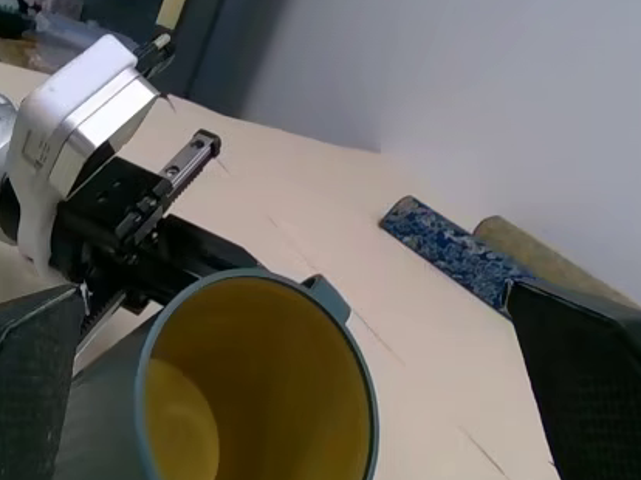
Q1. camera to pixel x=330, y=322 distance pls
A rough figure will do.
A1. Roughly 8 inches.

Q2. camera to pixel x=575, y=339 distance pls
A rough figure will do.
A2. Roughly 3 inches.

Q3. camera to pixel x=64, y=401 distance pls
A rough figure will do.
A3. Roughly 3 inches.

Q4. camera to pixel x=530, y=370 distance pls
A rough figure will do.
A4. Roughly 4 inches.

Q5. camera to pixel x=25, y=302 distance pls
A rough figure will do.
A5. Roughly 3 inches.

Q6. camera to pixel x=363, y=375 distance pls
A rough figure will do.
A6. Roughly 7 inches.

